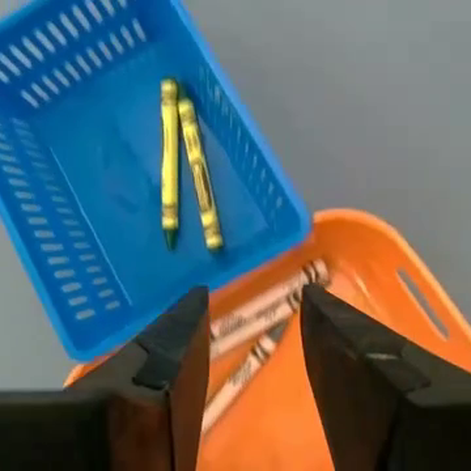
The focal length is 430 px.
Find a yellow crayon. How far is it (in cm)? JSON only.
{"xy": [198, 162], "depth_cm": 22.0}
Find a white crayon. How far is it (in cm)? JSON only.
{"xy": [262, 351], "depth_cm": 20.7}
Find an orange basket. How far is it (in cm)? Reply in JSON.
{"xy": [264, 436], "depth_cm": 20.7}
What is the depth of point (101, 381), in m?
0.059
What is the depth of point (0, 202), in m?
0.181
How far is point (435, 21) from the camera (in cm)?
21.7
